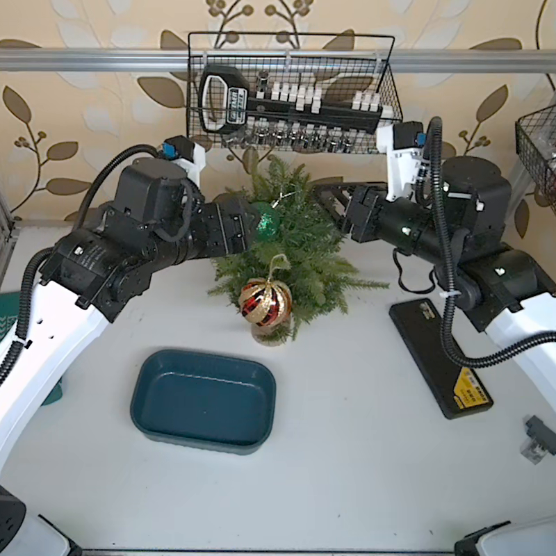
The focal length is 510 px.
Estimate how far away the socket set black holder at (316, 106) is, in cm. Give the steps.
Endpoints: (246, 106), (385, 106)
True size: about 22.8 cm
Apparent size = 385 - 246 = 139 px
Depth = focal length * true size / apparent size = 510 * 22.8 / 139 = 83.7 cm
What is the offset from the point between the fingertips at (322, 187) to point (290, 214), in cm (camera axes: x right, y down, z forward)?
-3.5, 2.8, 6.7
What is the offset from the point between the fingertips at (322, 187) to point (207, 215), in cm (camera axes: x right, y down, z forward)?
-15.5, 4.8, -9.6
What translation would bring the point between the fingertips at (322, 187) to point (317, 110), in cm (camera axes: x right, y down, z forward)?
2.1, -15.3, 14.6
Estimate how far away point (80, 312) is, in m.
0.450
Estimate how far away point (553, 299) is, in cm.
50.1
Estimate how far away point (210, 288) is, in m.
0.867
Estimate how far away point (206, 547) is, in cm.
79.1
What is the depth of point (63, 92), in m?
1.008
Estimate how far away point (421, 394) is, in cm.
96.7
